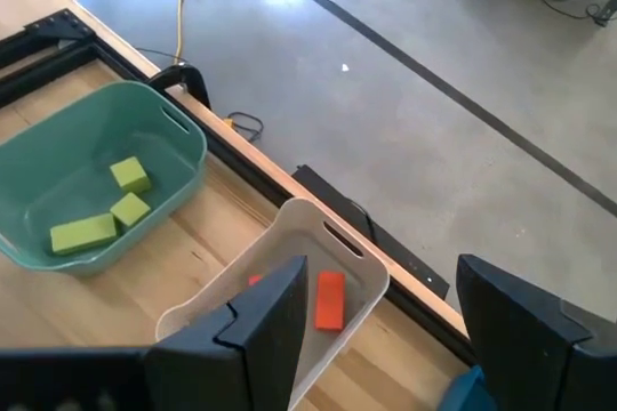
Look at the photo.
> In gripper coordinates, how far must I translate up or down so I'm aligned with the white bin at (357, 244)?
down: 0.119 m
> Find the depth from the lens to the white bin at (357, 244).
0.390 m
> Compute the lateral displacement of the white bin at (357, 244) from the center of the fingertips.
left: 0.006 m
